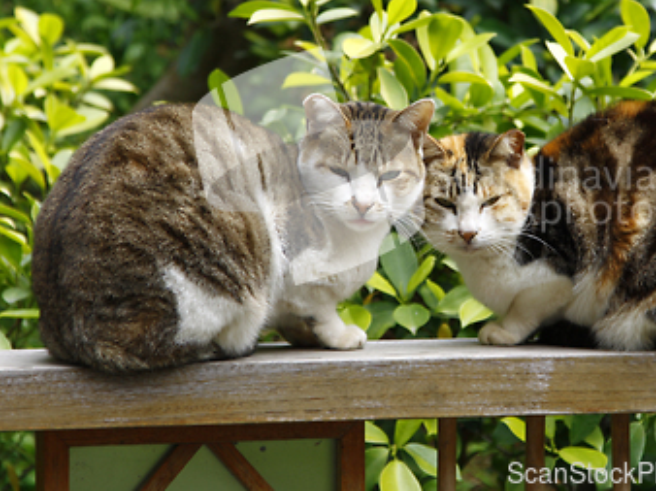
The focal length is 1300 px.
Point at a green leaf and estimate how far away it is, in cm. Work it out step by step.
Position in the image: (261, 6)
Endpoints: (229, 12), (294, 6)
Size in pixels = √((294 - 229)² + (12 - 6)²) = 65 px
Real size ≈ 7.4 cm
Distance = focal length · real size / size in pixels = 1300 · 7.4 / 65 = 148.0 cm
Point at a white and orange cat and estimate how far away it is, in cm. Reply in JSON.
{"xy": [618, 229], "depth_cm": 133.7}
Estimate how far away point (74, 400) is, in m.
1.24
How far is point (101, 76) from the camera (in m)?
1.93
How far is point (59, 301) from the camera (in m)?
1.24
